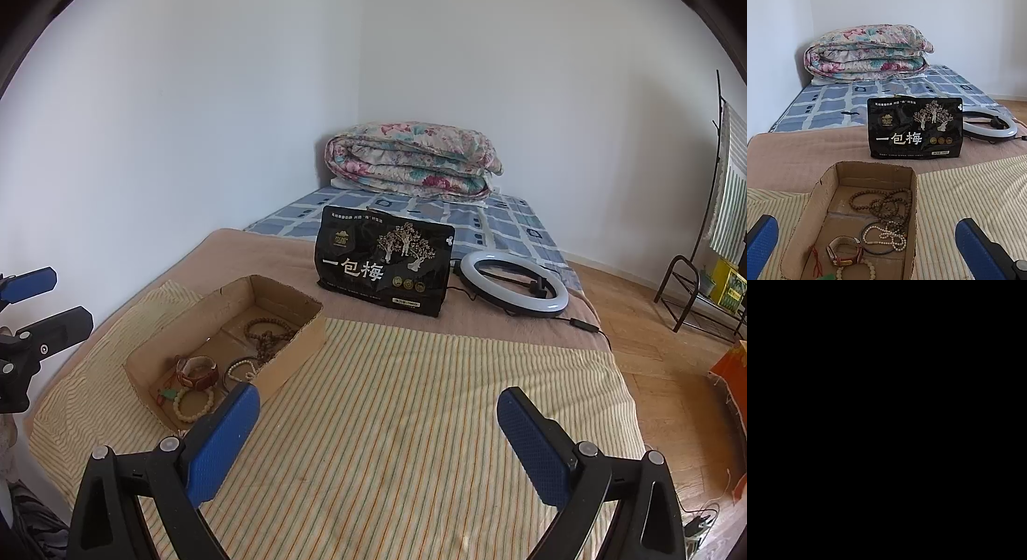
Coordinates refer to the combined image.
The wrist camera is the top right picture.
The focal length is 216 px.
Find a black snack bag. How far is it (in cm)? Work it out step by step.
Position in the image: (915, 129)
Edges: (915, 96), (915, 159)
Span in pixels = 159 − 96 = 63 px
Real span ≈ 15.3 cm
Distance from the camera = focal length × real span / span in pixels = 216 × 15.3 / 63 = 52.5 cm
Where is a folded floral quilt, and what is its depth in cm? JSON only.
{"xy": [867, 54], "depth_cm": 112.1}
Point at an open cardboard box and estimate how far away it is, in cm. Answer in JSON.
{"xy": [794, 248], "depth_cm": 28.8}
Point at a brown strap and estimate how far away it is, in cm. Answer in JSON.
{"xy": [845, 251], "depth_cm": 32.9}
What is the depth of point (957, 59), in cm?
156.2
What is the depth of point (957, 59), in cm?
155.9
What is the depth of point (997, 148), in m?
0.542
